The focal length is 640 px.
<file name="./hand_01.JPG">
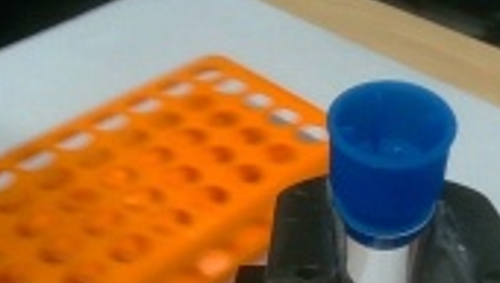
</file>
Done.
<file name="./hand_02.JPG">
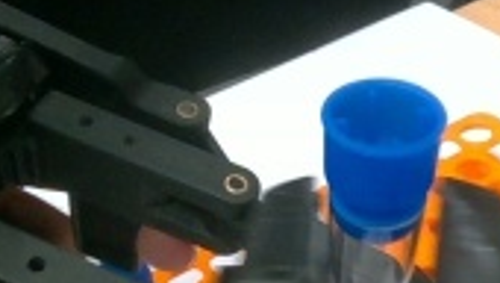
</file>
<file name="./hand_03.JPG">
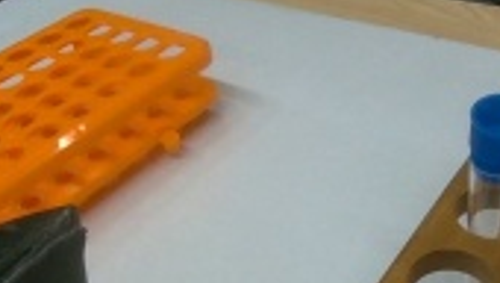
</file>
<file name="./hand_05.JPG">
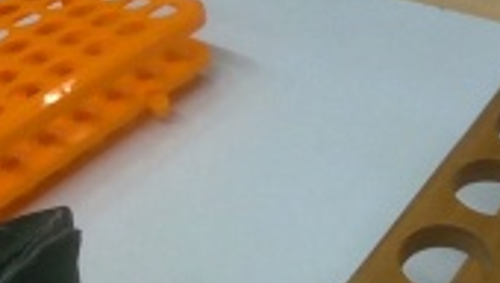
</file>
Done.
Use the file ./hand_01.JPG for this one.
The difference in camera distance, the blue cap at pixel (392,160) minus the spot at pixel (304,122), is -281 mm.
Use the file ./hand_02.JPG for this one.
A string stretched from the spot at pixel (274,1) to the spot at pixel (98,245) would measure 1160 mm.
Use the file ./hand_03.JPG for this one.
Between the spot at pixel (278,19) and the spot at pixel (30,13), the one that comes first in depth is the spot at pixel (278,19).
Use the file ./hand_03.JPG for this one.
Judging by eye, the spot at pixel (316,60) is 441 mm from the camera.
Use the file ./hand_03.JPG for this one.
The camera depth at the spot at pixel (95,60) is 391 mm.
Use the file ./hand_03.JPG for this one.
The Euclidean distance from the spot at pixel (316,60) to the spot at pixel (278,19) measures 76 mm.
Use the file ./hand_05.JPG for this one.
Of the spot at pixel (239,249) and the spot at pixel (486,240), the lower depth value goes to the spot at pixel (486,240).
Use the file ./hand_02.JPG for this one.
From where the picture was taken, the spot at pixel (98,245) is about 181 mm away.
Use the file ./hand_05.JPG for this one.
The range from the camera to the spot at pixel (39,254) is 77 mm.
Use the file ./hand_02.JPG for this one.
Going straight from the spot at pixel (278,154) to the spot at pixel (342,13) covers 1038 mm.
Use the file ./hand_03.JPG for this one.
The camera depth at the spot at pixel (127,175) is 375 mm.
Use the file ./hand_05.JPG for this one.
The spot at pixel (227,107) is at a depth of 369 mm.
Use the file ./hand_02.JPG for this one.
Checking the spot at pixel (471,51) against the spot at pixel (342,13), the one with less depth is the spot at pixel (471,51).
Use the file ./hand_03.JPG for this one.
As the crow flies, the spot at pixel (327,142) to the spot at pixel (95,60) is 145 mm.
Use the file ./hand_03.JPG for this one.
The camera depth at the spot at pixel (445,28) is 488 mm.
